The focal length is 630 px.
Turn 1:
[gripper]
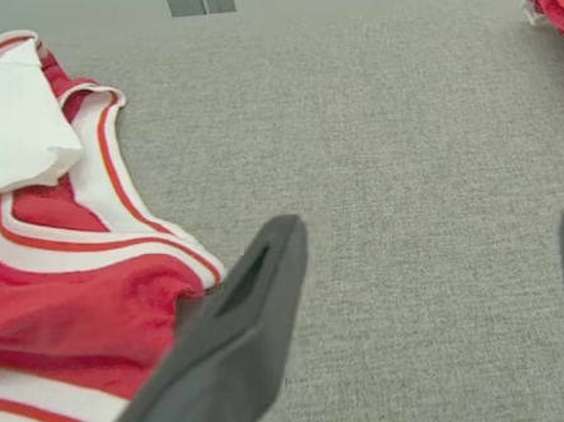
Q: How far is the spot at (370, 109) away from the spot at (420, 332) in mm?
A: 135
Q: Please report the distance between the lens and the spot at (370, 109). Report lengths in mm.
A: 305
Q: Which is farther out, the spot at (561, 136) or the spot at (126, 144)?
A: spot at (126, 144)
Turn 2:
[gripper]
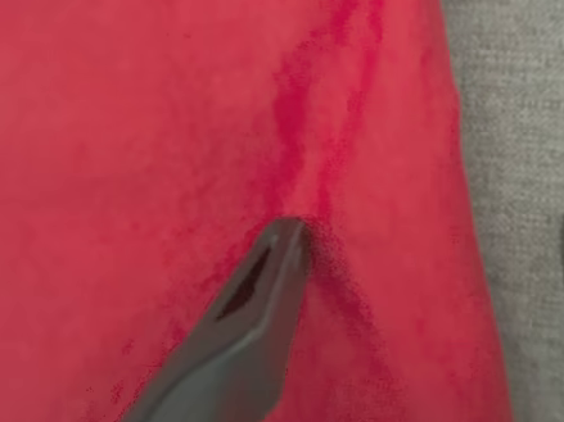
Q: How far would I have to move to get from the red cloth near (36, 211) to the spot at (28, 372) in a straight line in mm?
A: 28
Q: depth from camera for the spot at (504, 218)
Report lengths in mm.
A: 106
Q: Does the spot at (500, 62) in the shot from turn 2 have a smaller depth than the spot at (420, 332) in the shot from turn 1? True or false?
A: true
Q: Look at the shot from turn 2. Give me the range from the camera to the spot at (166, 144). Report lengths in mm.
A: 113
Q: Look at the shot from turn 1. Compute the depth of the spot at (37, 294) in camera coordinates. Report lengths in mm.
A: 203
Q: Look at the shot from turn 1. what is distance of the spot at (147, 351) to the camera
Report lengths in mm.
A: 198
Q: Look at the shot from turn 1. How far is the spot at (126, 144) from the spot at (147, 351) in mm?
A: 141
